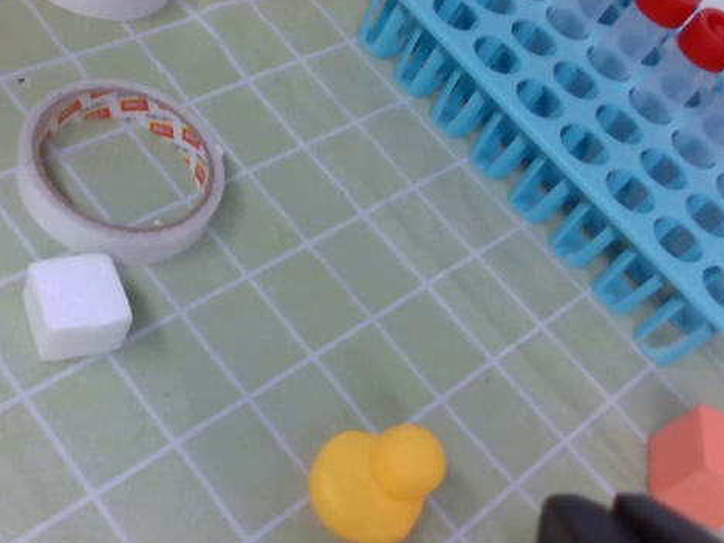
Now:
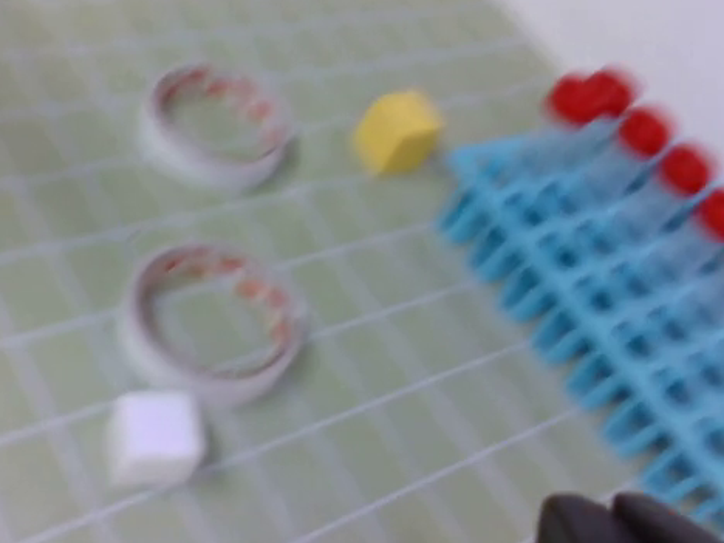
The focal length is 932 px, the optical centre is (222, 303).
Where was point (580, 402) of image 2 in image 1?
[529, 215]
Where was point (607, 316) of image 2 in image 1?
[550, 120]
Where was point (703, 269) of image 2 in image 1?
[646, 61]
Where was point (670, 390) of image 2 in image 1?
[622, 191]
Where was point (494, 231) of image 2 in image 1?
[422, 39]
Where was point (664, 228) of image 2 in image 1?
[602, 19]
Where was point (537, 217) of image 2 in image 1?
[466, 19]
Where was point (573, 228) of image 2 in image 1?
[506, 27]
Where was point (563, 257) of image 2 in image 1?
[500, 61]
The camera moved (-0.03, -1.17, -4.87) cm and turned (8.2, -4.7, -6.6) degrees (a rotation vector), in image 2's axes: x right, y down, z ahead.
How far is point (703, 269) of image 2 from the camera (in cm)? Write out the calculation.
In image 1: (646, 61)
Lens distortion: small
Without the rotation = (646, 61) rotated by (-8.2, 4.7, 6.6) degrees = (749, 247)
Parallax in x = 749 - 703 = 46 px
Pixels from centre = 749 - 222 = 527 px
Depth = (focal length * move right - pixels from centre * move ahead) / parallax = (932 * (-0.03) - 527 * (-4.87)) / 46 = (-27.96 - (-2566.49)) / 46 = 2538.53 / 46 = 55.2 cm
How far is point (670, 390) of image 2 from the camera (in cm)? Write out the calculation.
In image 1: (622, 191)
Lens distortion: small
Without the rotation = (622, 191) rotated by (-8.2, 4.7, 6.6) degrees = (717, 376)
Parallax in x = 717 - 670 = 47 px
Pixels from centre = 717 - 222 = 495 px
Depth = (focal length * move right - pixels from centre * move ahead) / parallax = (932 * (-0.03) - 495 * (-4.87)) / 47 = (-27.96 - (-2410.65)) / 47 = 2382.69 / 47 = 50.7 cm
